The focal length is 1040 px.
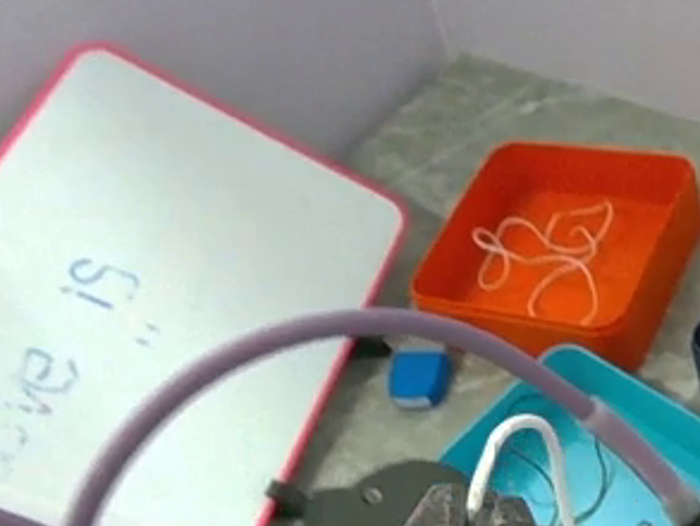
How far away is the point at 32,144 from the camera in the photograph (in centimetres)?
84.3

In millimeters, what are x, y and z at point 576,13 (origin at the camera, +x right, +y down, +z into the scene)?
(208, -226, 951)

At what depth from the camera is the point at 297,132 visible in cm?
106.0

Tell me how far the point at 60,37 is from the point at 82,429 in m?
0.321

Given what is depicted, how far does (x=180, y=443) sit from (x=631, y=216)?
403mm

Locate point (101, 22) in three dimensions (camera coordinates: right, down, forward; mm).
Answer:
(-194, -189, 903)

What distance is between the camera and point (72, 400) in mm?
764

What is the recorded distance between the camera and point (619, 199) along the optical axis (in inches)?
34.18

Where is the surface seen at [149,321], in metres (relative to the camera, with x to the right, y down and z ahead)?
(-0.145, 0.046, 0.803)

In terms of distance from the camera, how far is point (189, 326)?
2.653ft

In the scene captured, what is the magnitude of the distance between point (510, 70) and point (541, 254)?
0.281m

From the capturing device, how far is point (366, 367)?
0.854 m

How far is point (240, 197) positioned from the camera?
866mm

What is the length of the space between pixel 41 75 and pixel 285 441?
35.0 cm

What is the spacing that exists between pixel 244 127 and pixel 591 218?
0.974 feet

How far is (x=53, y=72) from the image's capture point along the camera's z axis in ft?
2.890

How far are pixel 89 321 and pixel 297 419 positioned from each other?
0.165m

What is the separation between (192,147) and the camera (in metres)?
0.875
